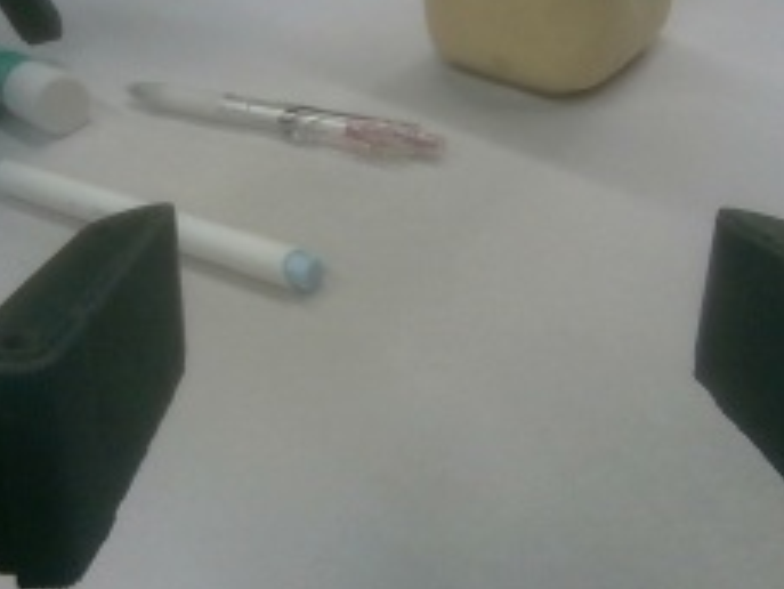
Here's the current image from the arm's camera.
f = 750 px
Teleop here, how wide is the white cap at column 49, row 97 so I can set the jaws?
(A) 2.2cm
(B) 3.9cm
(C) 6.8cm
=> A
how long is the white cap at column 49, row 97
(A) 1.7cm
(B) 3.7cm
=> B
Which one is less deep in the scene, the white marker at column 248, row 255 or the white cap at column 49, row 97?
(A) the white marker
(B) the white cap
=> A
